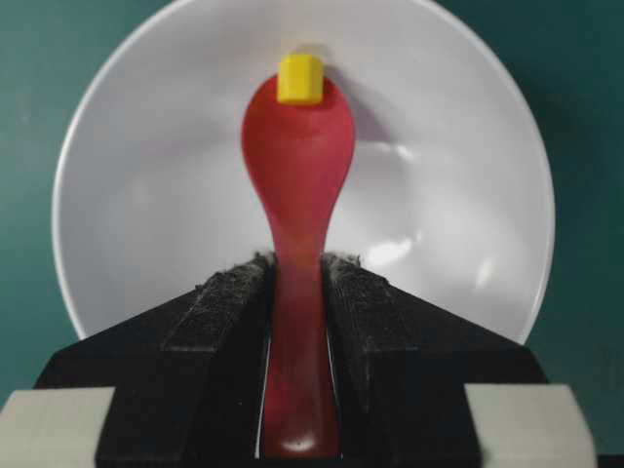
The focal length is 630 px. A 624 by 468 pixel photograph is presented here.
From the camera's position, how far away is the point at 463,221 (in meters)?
0.221

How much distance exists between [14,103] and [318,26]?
0.152 metres

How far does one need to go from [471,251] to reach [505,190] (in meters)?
0.026

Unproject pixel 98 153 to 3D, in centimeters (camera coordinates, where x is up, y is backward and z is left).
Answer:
(3.0, -21.5, 7.1)

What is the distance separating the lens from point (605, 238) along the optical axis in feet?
0.812

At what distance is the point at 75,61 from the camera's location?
0.910ft

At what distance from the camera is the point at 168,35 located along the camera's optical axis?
0.678 ft

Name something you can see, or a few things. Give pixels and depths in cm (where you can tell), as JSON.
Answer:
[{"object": "block", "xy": [299, 79]}, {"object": "bowl", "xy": [147, 194], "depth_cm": 23.3}, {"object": "spoon", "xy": [297, 155]}]

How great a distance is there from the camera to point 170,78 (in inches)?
8.61

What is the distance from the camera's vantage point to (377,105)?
9.26 inches

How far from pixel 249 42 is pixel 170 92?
0.107 ft

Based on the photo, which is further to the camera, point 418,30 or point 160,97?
point 160,97

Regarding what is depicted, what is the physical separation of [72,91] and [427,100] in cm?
15.7

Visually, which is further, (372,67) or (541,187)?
(372,67)

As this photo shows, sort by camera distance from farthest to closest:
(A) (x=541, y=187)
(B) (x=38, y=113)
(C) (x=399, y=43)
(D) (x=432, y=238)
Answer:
(B) (x=38, y=113) → (D) (x=432, y=238) → (C) (x=399, y=43) → (A) (x=541, y=187)

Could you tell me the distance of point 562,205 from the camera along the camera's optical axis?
0.819 ft

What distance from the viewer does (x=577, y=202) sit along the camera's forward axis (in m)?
0.249

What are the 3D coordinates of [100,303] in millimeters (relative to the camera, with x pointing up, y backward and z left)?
(-21, -215, 70)
